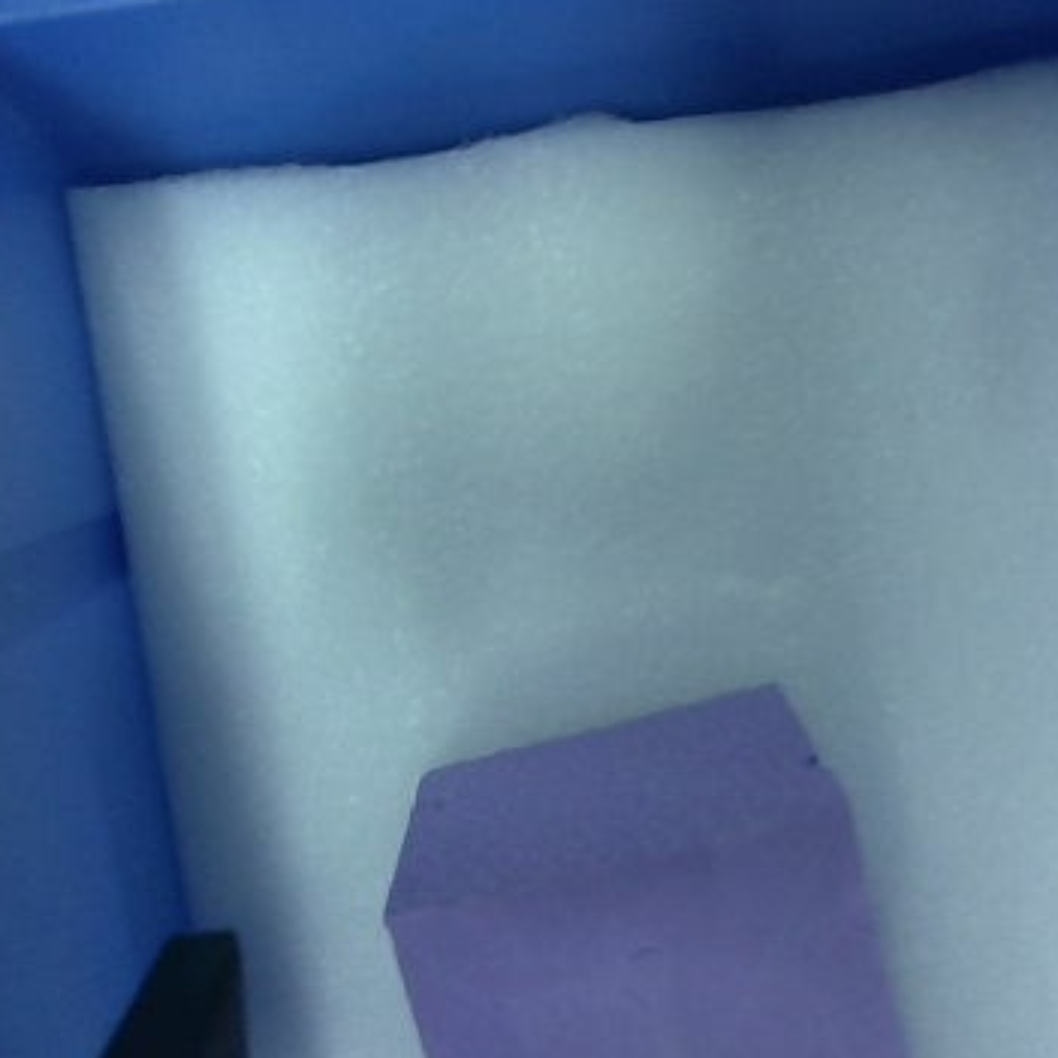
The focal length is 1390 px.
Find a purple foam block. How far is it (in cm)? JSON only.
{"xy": [634, 923], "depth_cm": 17.7}
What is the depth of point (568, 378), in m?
0.223
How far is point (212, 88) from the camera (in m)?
0.206
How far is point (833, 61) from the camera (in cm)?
22.0
